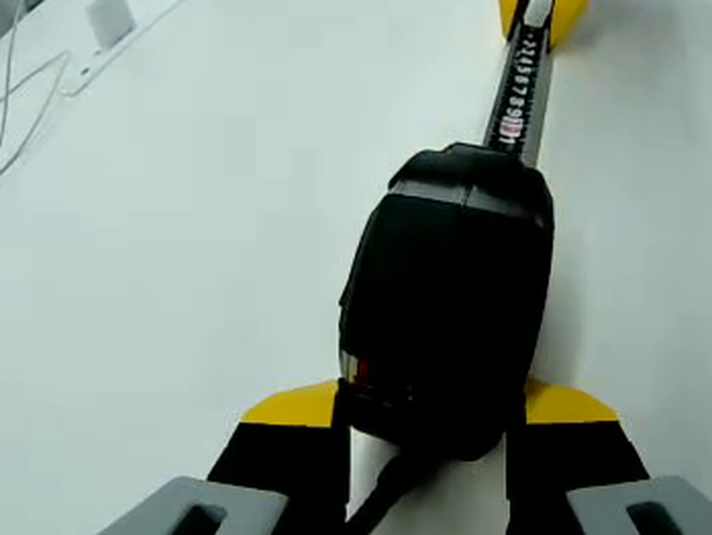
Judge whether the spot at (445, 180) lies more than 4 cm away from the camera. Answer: yep
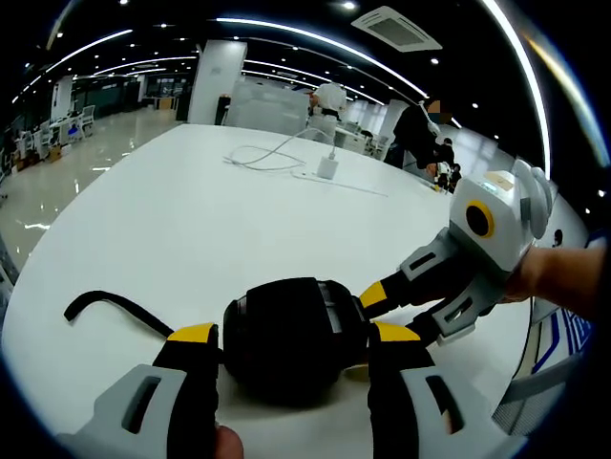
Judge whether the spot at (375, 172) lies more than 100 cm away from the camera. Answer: nope
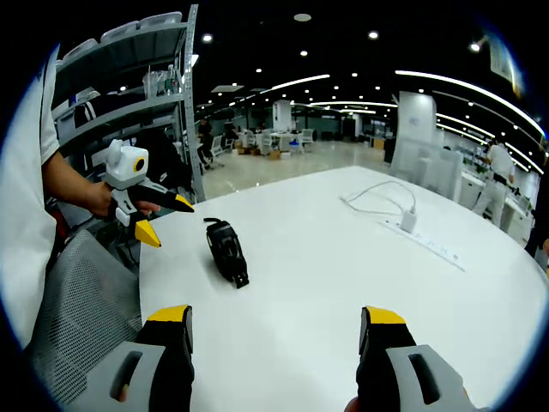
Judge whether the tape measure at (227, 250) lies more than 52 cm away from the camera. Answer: nope
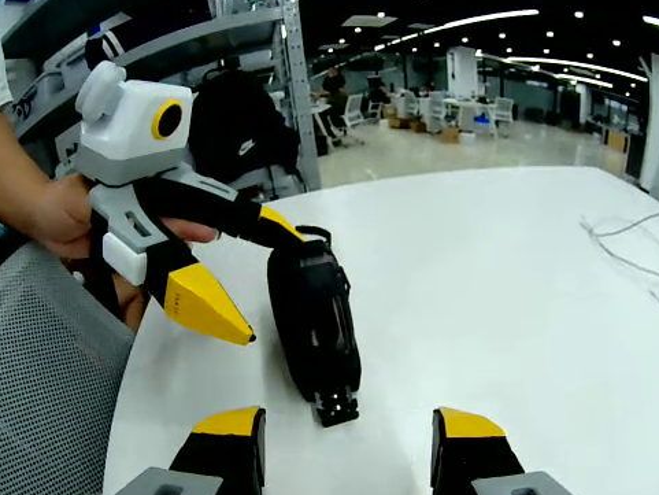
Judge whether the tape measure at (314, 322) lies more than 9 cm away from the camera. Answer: yep
